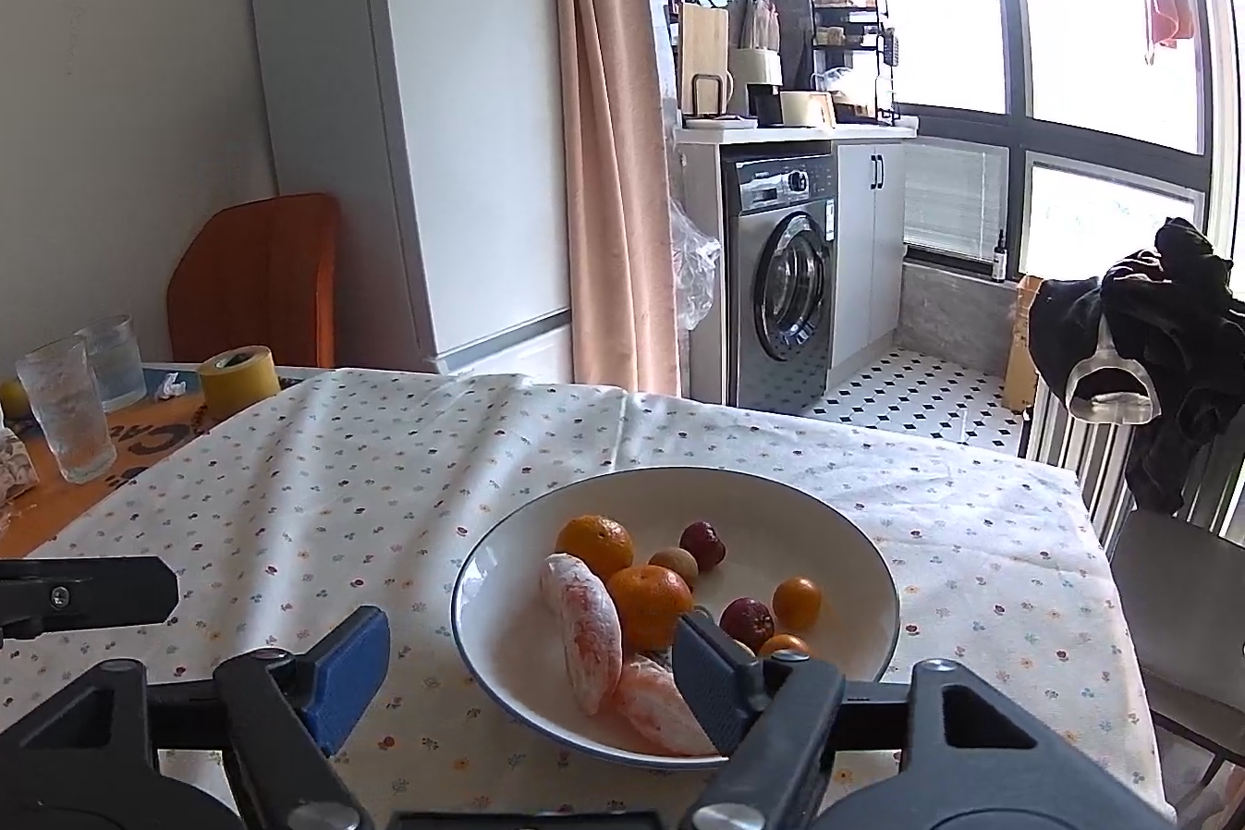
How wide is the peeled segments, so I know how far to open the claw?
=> The peeled segments: about 2.5 cm.
